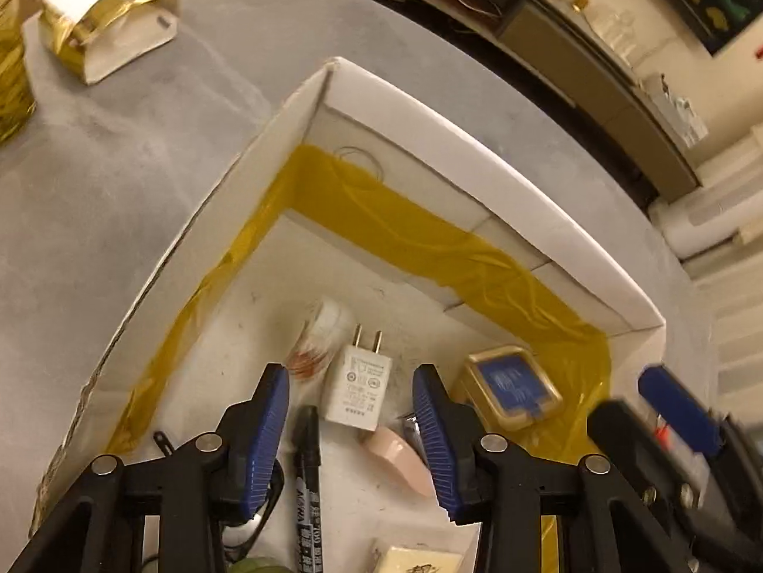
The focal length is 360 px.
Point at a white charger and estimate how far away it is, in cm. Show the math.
Position in the image: (361, 384)
Edge pixels: (345, 425), (365, 348)
Size in the image = √((365 − 345)² + (425 − 348)²) = 80 px
Physical size ≈ 4.2 cm
Distance = focal length × physical size ÷ size in the image = 360 × 4.2 ÷ 80 = 18.9 cm
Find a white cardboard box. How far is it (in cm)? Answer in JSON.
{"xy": [469, 173], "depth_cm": 13.4}
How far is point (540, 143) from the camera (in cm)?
36.4
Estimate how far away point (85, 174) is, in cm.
19.0
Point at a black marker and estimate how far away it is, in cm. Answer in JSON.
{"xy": [307, 513], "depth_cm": 16.1}
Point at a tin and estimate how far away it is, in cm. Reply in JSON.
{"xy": [513, 387], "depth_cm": 18.8}
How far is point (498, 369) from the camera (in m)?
0.197
